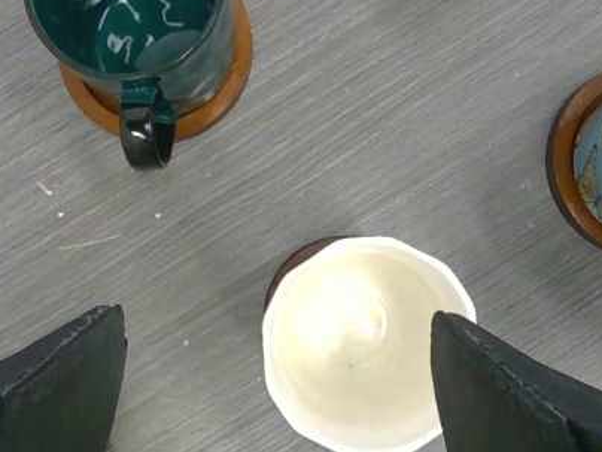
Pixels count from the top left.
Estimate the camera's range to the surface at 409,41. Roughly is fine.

Estimated at 37 cm.

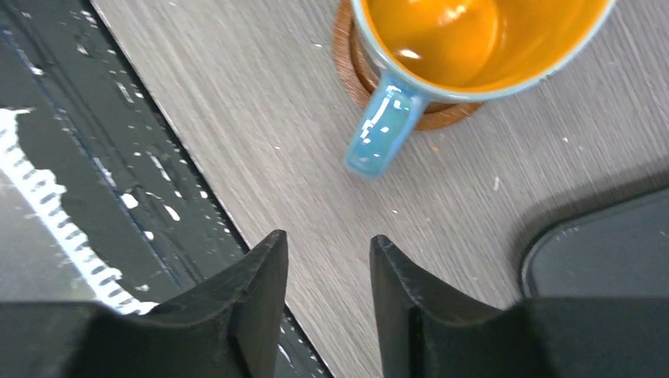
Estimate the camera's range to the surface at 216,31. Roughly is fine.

Estimated at 24 cm.

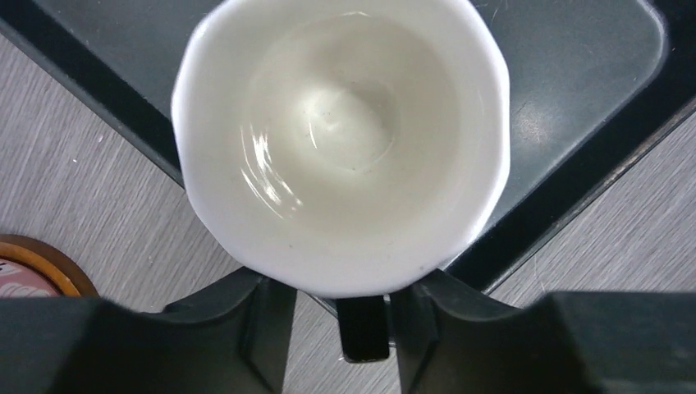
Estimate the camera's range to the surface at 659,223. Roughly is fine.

Estimated at 20 cm.

